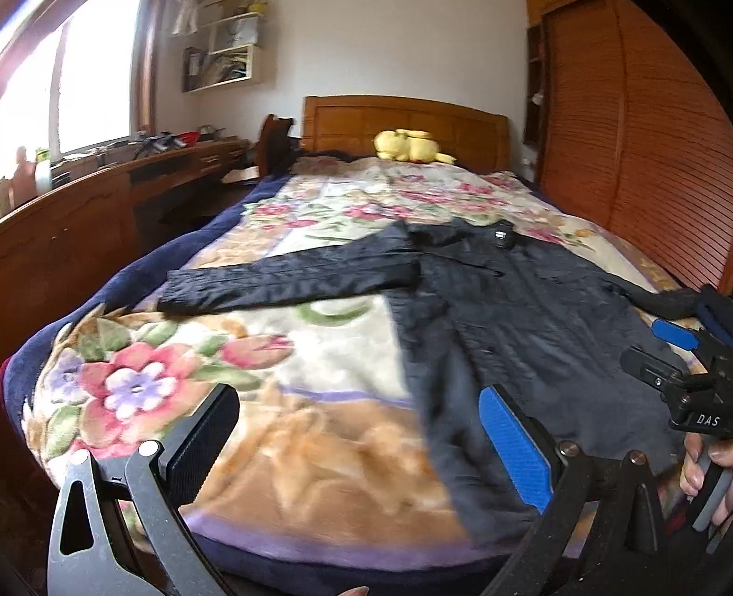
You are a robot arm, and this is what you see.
Prompt: Estimate how far the wooden headboard at 403,120 lies from the surface at 156,283 in the physical scene.
Response: 1817 mm

Prompt: Estimate how far the yellow plush toy at 410,145 lies from the black jacket at 520,316 in the physical scene.
Response: 1466 mm

Prompt: Estimate how far the surface at 191,269 lies from the surface at 438,197 in the physical scene.
Response: 914 mm

Prompt: Estimate how far the surface at 151,114 lies from the surface at 115,297 in the physical scene.
Response: 1656 mm

Prompt: Estimate how far the surface at 454,369 lies from the surface at 200,263 in the physical scene.
Response: 485 mm

